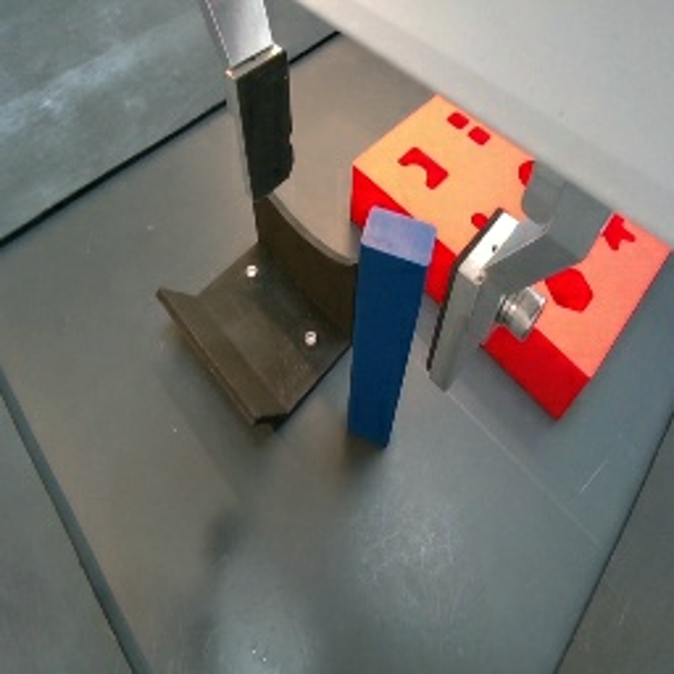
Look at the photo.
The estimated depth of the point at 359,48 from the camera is 54.9 cm.
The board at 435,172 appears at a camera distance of 37.6 cm.
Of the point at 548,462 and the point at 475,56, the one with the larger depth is the point at 548,462.
